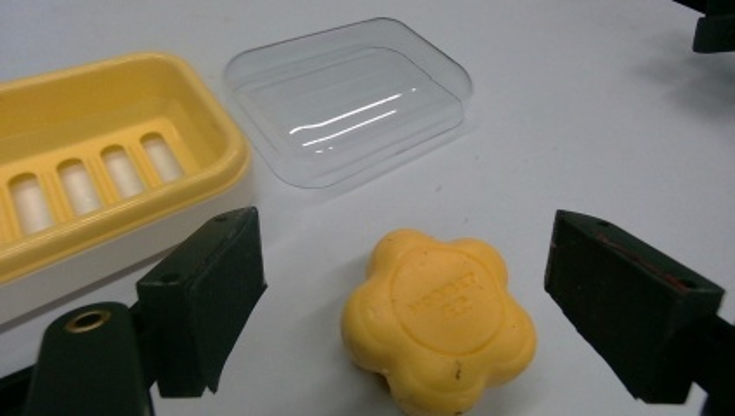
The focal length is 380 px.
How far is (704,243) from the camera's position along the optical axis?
0.196m

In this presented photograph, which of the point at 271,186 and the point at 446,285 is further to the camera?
the point at 271,186

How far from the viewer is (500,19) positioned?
0.319 m

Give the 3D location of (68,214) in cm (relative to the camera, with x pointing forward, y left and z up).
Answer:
(15.4, 12.3, -0.2)

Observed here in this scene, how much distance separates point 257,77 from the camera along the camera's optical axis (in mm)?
233

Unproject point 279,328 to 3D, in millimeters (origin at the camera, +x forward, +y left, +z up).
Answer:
(144, 34, -46)

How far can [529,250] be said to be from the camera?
0.591 ft

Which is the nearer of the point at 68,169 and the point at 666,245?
the point at 68,169

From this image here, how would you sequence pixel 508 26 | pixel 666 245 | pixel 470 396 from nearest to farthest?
pixel 470 396, pixel 666 245, pixel 508 26

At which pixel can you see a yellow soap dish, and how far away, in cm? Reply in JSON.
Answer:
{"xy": [96, 165], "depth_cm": 16.8}

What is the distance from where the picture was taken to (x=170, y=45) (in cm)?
24.3

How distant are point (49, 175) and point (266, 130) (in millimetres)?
98

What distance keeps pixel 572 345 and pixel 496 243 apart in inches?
2.08

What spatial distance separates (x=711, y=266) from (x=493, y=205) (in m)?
0.112

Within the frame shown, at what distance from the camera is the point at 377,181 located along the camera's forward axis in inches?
7.66

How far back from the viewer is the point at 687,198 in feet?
0.705

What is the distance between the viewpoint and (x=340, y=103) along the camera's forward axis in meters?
0.228

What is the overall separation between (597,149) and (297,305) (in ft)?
0.665

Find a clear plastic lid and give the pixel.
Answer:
(351, 101)

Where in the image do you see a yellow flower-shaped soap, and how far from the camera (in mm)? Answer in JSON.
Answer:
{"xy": [441, 318], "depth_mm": 117}
